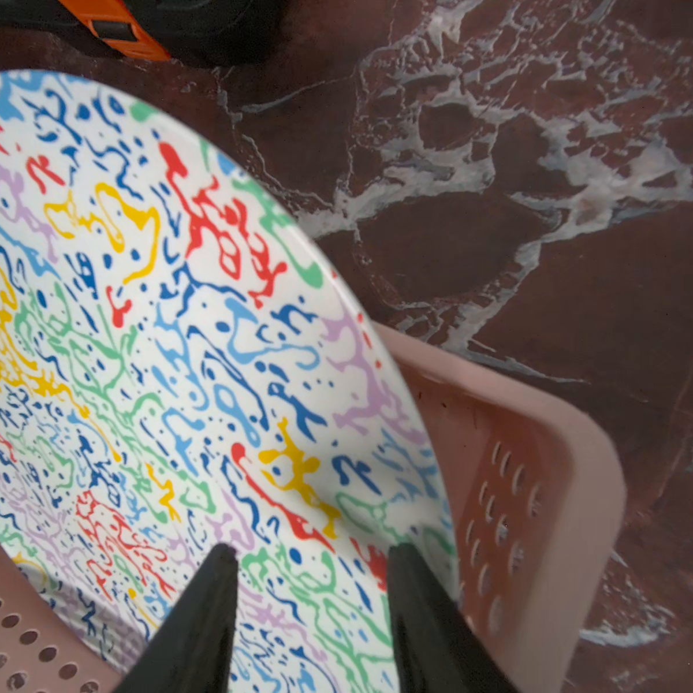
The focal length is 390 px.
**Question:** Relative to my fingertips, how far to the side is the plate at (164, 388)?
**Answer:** 4.8 cm left

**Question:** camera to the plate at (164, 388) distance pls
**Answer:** 12.7 cm

